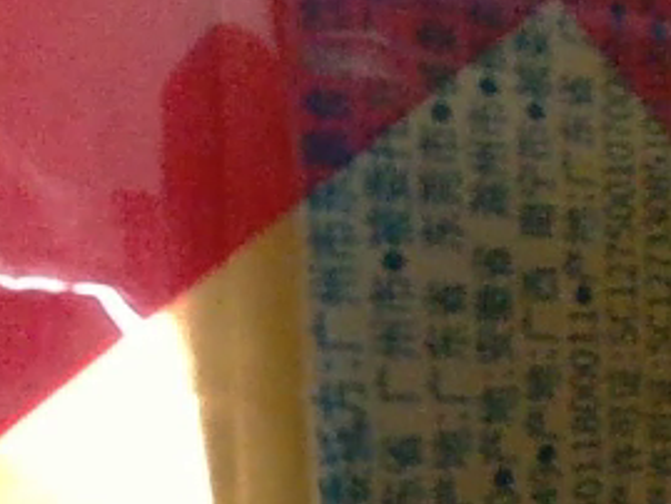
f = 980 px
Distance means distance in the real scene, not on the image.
* **pixel x=490, y=303 → pixel x=63, y=275 length:** 0.023 m
* **pixel x=288, y=63 camera distance:** 0.051 m
* **sensor-to-pixel x=490, y=303 distance:** 0.054 m
